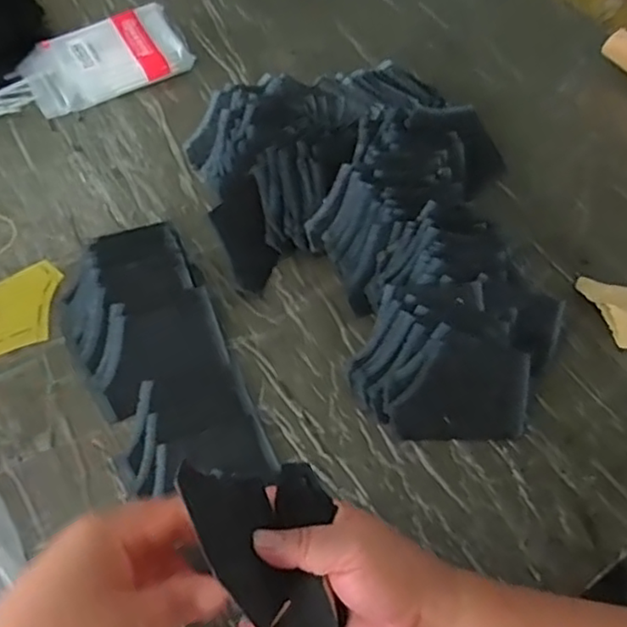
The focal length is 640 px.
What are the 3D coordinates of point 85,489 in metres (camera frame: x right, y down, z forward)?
(-0.164, 0.126, 0.481)

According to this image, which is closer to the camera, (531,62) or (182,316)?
(182,316)

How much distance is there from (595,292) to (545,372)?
0.306 feet

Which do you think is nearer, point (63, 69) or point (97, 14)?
point (63, 69)

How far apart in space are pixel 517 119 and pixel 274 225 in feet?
0.99

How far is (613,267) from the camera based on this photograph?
57.6cm

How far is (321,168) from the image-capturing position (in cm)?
56.2

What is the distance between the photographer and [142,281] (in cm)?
53.4

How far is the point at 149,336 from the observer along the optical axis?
0.52 meters

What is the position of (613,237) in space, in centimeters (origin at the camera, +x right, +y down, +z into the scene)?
(29.1, -7.6, 60.3)

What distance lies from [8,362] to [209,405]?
168 millimetres

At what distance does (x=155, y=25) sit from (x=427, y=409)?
0.51m

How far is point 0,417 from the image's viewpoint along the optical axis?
1.662ft

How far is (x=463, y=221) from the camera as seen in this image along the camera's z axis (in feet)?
1.76

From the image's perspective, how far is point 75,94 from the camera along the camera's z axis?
2.189 ft

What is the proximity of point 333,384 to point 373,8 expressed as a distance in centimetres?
51.0

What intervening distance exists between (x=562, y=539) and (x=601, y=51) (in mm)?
539

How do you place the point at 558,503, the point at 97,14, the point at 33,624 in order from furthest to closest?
the point at 97,14, the point at 558,503, the point at 33,624

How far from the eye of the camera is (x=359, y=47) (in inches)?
28.76

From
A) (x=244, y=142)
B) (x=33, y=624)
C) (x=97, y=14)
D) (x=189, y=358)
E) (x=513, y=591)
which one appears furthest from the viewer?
(x=97, y=14)

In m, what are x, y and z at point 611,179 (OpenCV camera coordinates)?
(0.310, -0.141, 0.644)

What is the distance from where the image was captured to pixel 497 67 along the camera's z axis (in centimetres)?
71.9

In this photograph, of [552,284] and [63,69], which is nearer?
[552,284]
